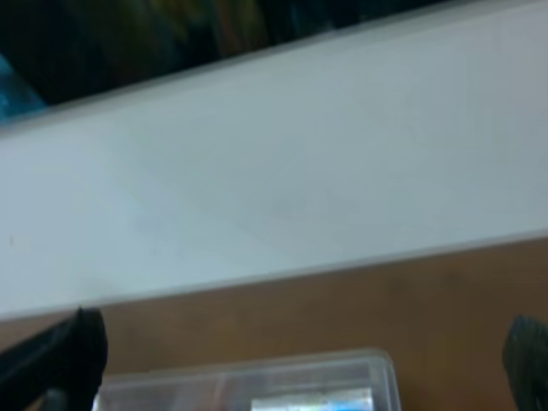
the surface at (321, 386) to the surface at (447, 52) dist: 0.479 m
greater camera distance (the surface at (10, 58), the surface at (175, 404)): the surface at (10, 58)
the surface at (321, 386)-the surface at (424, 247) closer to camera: the surface at (321, 386)
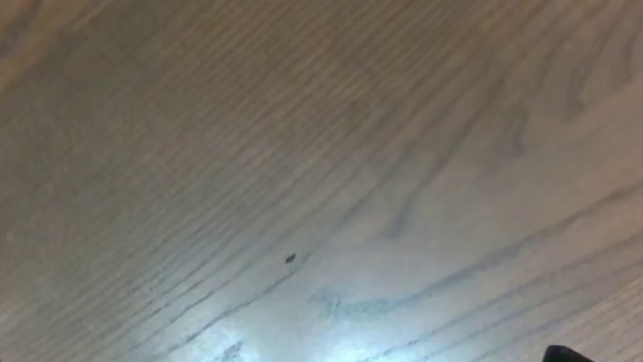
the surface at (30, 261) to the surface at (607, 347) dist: 0.317 m
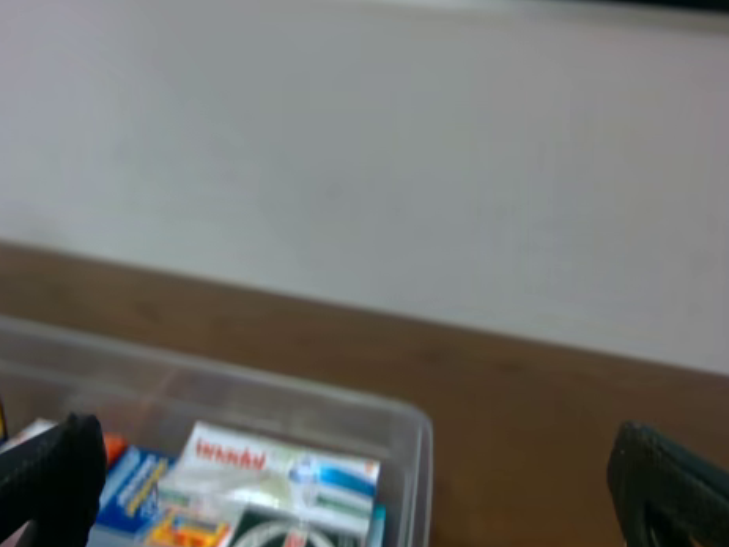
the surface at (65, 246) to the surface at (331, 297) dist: 0.386 m
